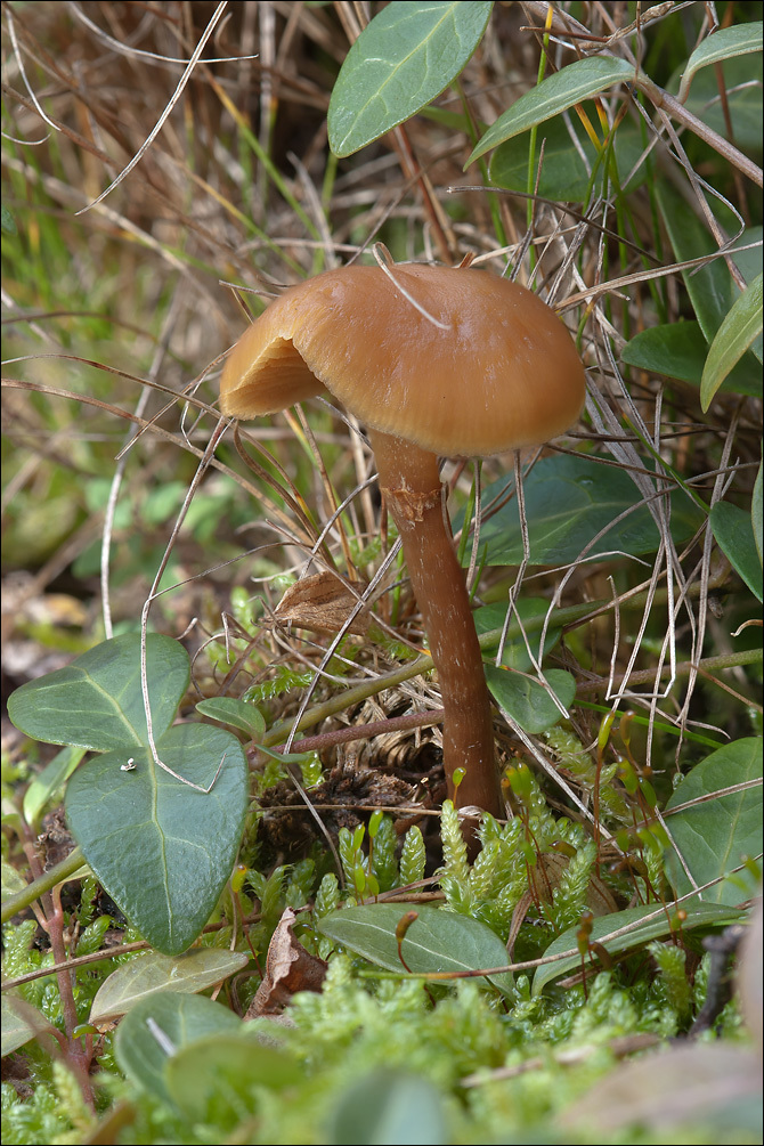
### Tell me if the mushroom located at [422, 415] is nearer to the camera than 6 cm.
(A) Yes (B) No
B

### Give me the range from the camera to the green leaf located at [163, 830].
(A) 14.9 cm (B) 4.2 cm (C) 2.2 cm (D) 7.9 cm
A

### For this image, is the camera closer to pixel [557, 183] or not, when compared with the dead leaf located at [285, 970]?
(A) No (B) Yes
A

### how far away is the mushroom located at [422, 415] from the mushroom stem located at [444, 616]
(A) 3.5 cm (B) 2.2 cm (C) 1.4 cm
A

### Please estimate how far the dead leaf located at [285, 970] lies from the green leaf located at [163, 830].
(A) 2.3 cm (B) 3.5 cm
A

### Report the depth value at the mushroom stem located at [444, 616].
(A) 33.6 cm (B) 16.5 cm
B

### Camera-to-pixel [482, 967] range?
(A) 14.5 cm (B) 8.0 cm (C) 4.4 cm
A

